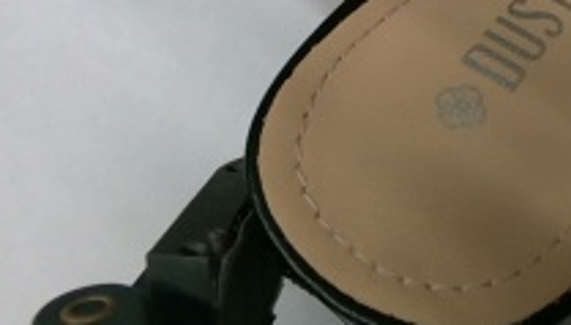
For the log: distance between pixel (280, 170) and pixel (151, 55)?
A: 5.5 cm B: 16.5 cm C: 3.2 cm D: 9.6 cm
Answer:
D
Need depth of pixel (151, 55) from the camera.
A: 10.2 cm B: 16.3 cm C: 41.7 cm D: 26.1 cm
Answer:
B
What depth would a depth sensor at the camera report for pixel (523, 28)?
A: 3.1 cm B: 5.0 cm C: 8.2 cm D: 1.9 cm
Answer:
C
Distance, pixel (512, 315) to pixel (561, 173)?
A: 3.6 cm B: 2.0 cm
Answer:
B
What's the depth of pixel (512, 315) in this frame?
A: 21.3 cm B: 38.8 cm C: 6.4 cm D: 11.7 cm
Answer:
C
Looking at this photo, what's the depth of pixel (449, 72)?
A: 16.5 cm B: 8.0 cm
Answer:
B
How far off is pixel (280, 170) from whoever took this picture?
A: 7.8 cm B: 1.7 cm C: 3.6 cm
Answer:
A
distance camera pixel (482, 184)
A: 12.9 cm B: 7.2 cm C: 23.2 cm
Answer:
B
